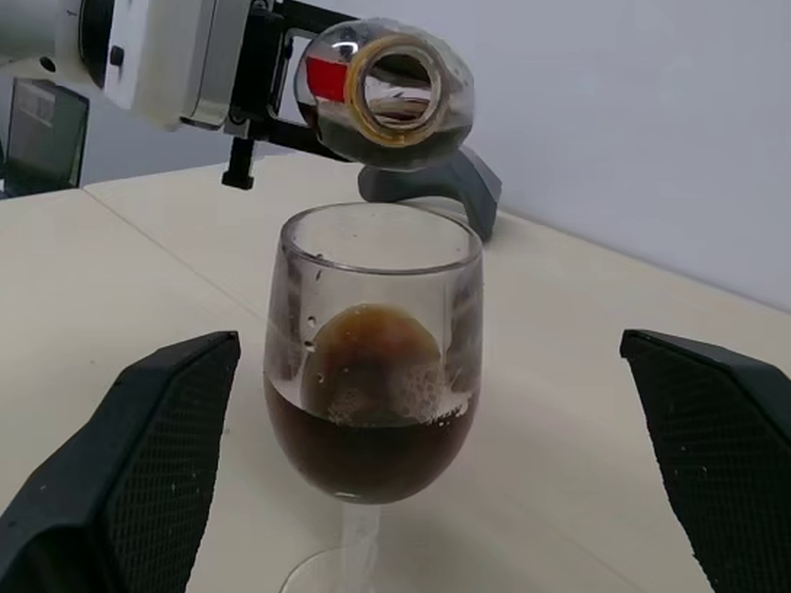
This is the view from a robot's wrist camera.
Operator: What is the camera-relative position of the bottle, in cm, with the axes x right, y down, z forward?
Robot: (-0.2, -5.5, 16.8)
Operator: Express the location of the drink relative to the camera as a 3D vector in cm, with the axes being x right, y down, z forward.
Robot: (0.2, 3.8, 16.4)
